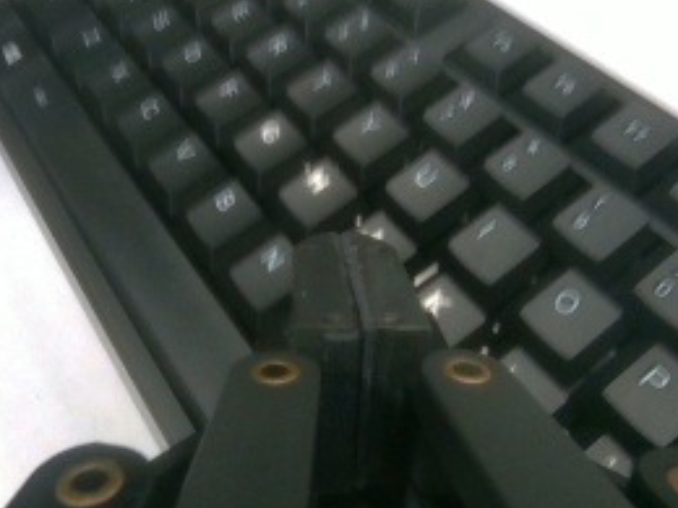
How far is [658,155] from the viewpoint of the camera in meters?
0.122

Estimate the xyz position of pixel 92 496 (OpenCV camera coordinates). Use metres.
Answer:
(-0.023, 0.023, 0.052)

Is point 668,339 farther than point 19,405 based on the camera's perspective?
No

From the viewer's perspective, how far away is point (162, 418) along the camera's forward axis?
0.361 ft

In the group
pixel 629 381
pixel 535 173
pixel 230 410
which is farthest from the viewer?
pixel 535 173

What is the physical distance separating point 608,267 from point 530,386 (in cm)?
2.9

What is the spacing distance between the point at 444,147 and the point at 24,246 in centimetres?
11.3

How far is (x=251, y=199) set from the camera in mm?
133

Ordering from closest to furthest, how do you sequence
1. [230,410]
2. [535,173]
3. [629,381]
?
[230,410]
[629,381]
[535,173]

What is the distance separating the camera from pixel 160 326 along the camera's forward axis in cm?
11.5

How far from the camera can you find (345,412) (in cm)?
7.5

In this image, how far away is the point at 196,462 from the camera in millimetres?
53

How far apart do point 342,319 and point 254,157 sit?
0.067 meters

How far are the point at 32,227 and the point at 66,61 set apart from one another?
49 millimetres

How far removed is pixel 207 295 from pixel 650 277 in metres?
0.085

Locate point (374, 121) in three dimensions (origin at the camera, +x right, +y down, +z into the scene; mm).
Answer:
(8, -31, 132)

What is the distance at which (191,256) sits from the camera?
12.8 cm

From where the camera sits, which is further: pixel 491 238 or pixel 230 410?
pixel 491 238

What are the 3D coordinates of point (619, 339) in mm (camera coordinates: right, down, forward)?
(50, 16, 108)

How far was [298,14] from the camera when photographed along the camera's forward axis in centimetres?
15.2

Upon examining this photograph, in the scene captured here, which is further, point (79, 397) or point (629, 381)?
point (79, 397)

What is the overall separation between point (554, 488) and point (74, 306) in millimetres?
122

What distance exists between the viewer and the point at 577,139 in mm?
128
